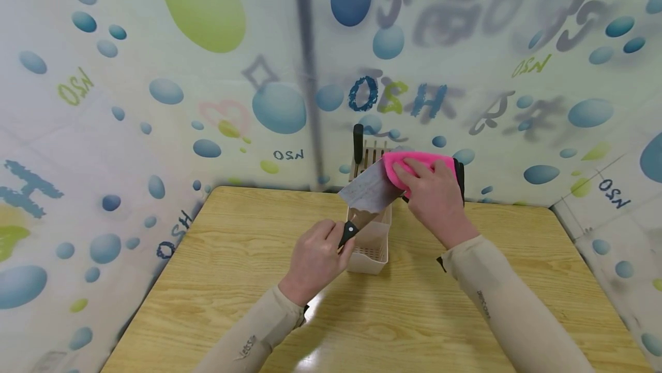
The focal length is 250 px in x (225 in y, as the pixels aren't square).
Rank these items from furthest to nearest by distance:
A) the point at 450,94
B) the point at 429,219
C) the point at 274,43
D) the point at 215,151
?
the point at 215,151
the point at 450,94
the point at 274,43
the point at 429,219

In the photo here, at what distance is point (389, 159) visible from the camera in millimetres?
453

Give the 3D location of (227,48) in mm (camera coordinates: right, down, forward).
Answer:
(-196, -274, 443)

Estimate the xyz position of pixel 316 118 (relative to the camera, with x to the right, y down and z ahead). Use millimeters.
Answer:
(-45, -166, 548)

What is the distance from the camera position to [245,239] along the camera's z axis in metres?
0.638

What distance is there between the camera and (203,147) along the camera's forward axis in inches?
25.07

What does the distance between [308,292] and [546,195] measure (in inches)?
27.78

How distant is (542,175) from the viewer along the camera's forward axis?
58.5 cm

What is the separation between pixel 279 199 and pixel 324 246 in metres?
0.416

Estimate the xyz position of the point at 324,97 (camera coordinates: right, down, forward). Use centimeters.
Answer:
(-2.4, -20.1, 50.3)

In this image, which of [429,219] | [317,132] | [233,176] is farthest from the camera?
[233,176]

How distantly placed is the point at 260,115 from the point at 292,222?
0.317m

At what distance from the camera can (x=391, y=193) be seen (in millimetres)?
464

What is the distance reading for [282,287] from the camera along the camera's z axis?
356 mm

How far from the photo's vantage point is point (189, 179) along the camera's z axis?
0.656m

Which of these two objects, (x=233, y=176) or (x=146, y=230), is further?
(x=233, y=176)

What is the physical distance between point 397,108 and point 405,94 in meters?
0.038

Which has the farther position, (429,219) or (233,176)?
(233,176)

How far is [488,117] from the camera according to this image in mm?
538

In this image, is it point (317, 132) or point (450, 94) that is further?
point (317, 132)

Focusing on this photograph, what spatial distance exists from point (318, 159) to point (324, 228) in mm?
310

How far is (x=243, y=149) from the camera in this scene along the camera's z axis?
0.649 metres

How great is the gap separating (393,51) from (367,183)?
0.271m
